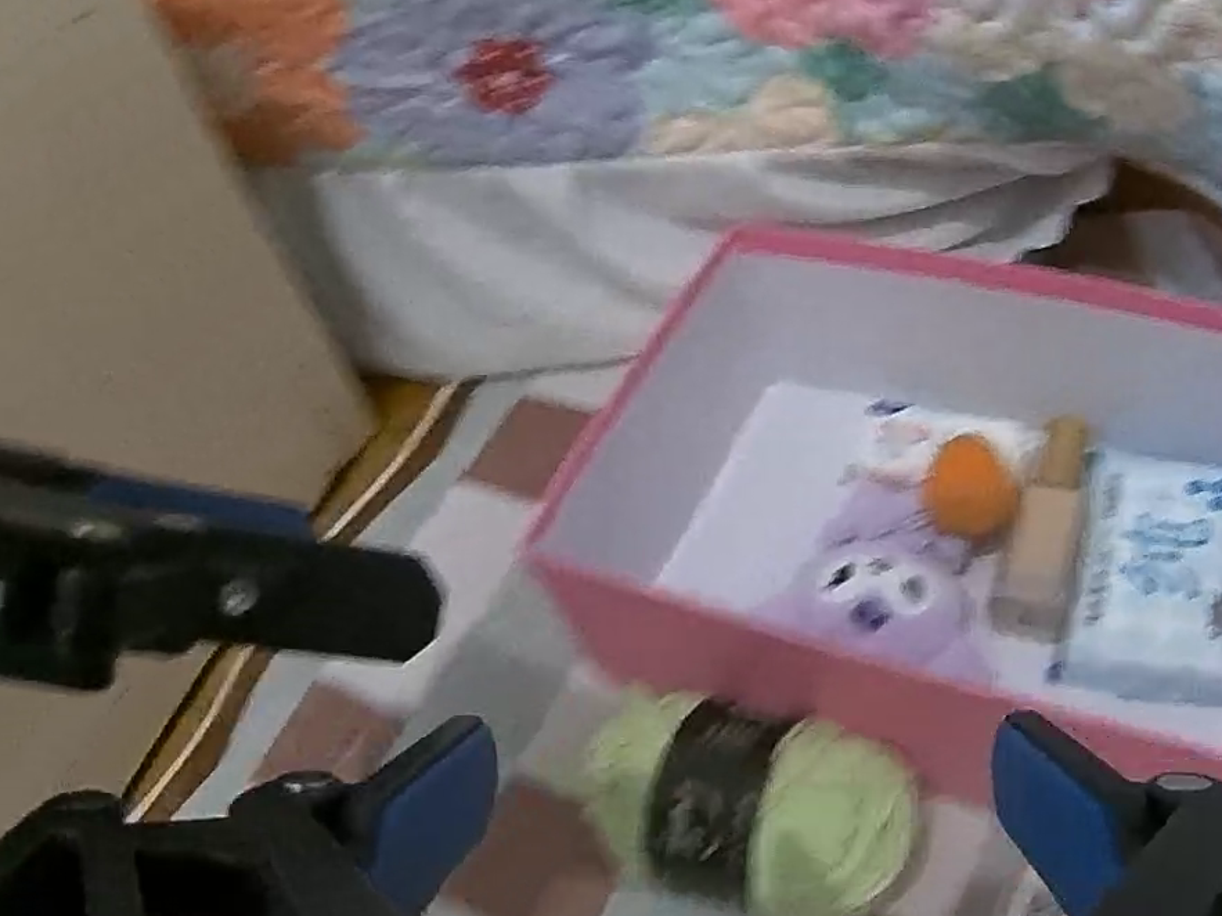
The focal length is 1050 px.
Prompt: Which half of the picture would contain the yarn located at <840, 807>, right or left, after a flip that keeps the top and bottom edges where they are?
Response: Left.

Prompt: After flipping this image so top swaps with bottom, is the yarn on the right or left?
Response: Right.

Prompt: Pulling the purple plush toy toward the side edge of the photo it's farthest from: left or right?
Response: Left.

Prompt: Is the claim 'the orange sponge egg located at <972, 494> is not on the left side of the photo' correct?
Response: Yes.

